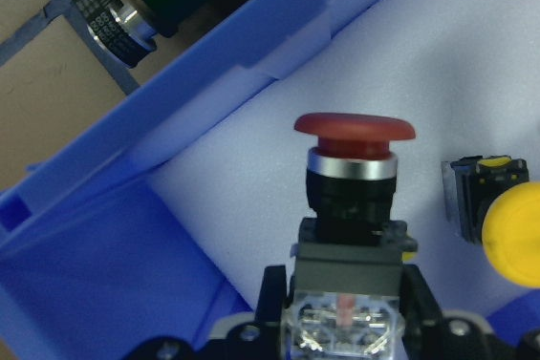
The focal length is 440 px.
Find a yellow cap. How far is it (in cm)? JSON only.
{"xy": [538, 230], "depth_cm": 18.0}
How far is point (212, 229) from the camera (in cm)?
24.5
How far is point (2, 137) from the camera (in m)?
0.261
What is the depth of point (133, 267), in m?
0.189
